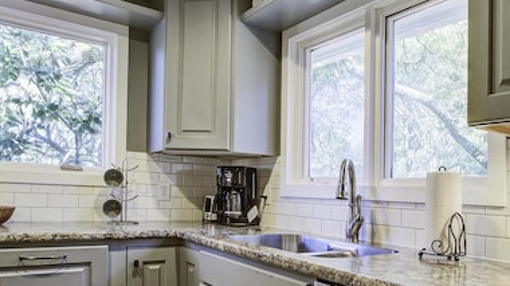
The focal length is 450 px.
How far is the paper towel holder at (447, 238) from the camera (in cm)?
156.2
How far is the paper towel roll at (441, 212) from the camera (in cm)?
156.7
